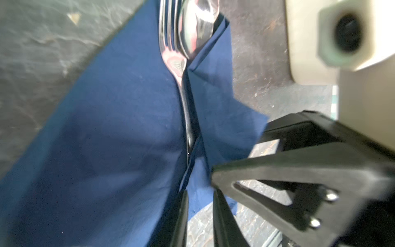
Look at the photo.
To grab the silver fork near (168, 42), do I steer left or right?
left
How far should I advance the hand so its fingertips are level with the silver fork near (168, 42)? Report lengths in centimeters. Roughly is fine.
around 6 cm
